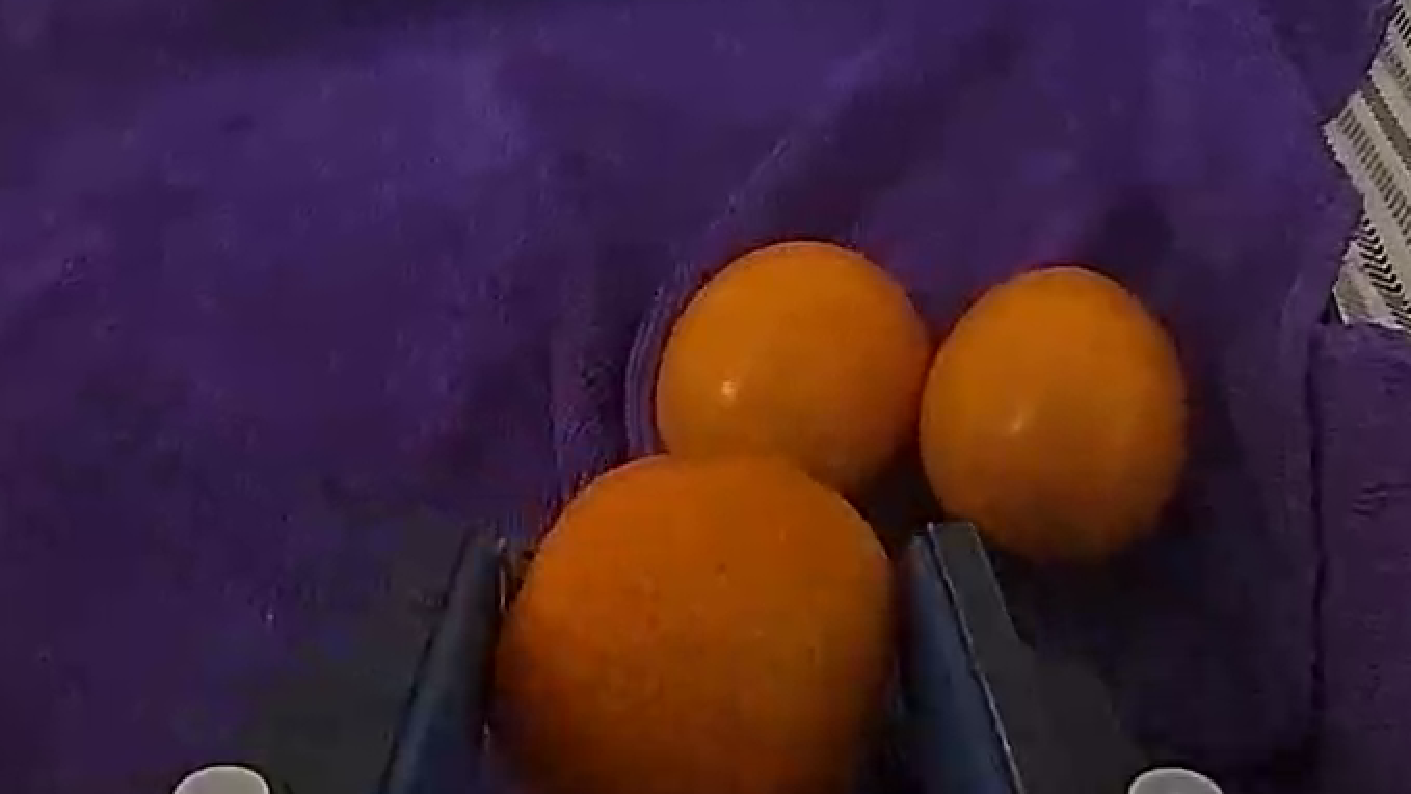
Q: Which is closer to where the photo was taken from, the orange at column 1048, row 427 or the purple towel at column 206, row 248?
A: orange
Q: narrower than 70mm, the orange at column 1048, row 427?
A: yes
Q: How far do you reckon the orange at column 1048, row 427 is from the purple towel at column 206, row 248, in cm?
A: 15.1
